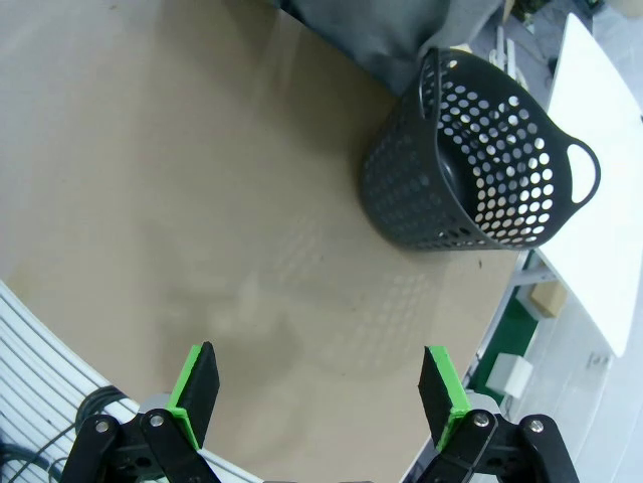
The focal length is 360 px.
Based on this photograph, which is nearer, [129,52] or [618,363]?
[129,52]

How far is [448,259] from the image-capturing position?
54.6 cm

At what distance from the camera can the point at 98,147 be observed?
400 millimetres

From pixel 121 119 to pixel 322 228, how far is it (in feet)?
1.035

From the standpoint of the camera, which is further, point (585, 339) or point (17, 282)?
point (585, 339)

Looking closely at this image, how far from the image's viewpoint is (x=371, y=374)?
476mm

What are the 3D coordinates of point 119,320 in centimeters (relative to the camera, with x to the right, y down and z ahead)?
(-24.3, 8.5, 38.2)

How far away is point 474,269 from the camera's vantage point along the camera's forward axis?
562 millimetres

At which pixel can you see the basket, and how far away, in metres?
[472, 166], 0.543 metres

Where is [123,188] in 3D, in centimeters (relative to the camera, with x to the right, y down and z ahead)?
(-25.0, -7.6, 40.5)

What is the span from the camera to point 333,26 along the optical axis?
19.93 inches

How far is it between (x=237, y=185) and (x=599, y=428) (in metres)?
1.466

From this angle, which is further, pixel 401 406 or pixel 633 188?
pixel 633 188

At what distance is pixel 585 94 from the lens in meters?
0.896

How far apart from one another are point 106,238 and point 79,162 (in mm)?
113

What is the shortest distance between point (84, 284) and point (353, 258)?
0.352m

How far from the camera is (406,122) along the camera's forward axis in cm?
33.5

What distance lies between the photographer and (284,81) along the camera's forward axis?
50.0 cm
